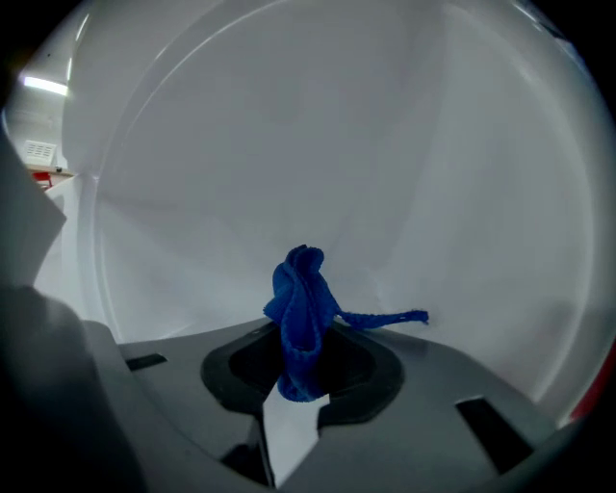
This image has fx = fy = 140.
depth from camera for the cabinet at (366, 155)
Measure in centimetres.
approx. 14 cm

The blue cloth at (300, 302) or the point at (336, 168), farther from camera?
the point at (336, 168)

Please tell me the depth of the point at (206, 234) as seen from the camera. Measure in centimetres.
approx. 20 cm

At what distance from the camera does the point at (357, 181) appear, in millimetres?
approx. 146 mm

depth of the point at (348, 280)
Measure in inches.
approx. 7 in

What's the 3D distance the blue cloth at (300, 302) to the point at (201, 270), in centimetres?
approx. 21 cm

